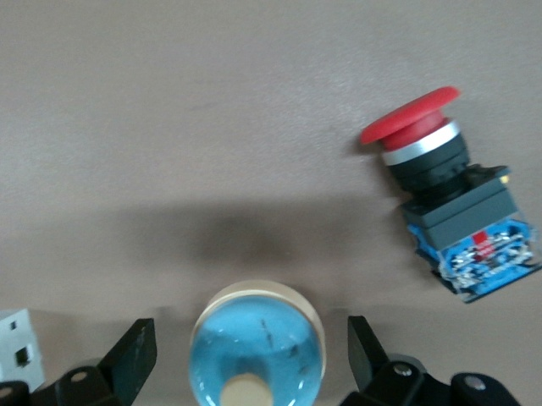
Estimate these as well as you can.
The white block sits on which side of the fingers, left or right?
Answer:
left
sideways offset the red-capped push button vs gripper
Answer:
62 mm right
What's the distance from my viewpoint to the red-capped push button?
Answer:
around 114 mm
